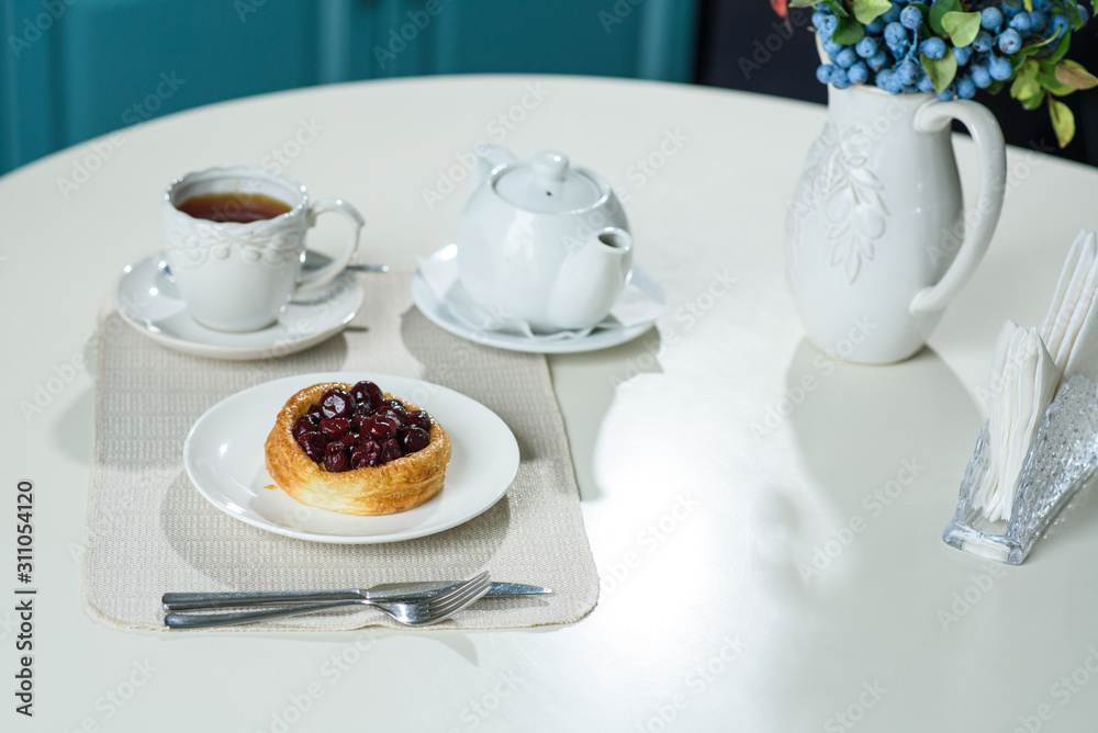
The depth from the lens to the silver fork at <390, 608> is ninety-five centimetres.
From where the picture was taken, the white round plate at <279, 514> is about one hundred one centimetres away.
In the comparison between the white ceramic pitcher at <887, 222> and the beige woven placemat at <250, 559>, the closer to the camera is the beige woven placemat.
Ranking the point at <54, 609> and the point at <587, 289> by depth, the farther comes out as the point at <587, 289>.
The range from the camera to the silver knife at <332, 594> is ninety-five centimetres.
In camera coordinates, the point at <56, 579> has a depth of ninety-seven centimetres.
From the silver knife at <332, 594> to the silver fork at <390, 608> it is three centimetres.
